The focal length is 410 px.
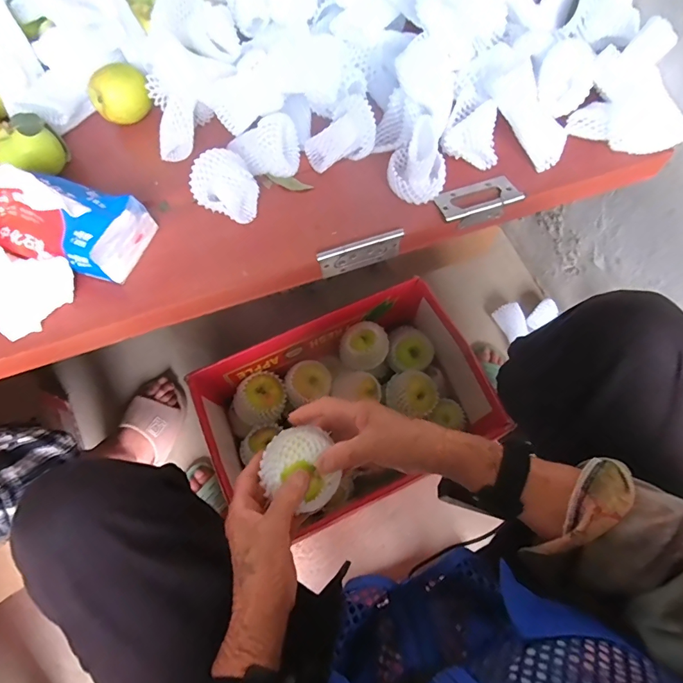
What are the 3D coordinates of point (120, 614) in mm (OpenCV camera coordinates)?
(-166, 205, 310)

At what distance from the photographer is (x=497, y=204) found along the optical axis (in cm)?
47.9

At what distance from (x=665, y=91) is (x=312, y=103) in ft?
1.41

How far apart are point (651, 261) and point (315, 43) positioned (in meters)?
0.56

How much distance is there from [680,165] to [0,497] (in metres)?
0.87

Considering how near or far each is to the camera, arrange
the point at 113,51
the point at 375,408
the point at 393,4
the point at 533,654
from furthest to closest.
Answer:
1. the point at 113,51
2. the point at 393,4
3. the point at 375,408
4. the point at 533,654

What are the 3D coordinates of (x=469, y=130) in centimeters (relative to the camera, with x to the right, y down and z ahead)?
(14.7, -24.2, 47.4)

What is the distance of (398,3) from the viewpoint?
1.620 ft

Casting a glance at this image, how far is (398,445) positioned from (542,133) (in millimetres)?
420

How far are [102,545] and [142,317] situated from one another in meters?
0.24

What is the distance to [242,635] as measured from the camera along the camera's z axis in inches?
11.72

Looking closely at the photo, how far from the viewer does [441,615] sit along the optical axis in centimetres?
32.0

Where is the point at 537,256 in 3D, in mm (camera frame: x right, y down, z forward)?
(404, -175, 850)

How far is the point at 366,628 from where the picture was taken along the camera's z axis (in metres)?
0.31

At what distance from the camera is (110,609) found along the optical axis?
1.017 ft

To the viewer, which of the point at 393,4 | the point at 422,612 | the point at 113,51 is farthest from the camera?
the point at 113,51

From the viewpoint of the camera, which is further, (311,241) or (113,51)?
(113,51)

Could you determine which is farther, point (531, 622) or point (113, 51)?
point (113, 51)

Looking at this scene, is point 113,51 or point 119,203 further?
point 113,51

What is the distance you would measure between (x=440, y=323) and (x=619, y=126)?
12.60 inches

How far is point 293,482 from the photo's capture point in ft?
1.16

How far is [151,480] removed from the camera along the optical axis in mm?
399

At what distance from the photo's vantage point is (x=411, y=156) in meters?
0.45
